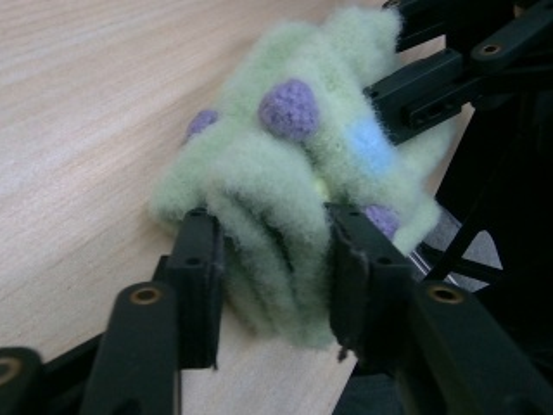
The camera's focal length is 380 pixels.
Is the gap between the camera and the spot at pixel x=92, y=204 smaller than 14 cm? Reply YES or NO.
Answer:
YES
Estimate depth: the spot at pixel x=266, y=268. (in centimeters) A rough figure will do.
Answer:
9
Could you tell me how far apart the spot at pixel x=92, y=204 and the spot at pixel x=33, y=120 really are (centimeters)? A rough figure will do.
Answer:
3
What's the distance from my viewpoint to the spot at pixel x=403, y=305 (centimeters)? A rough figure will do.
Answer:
7
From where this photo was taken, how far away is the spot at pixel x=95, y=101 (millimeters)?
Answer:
110
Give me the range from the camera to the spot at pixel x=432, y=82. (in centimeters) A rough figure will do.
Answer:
11
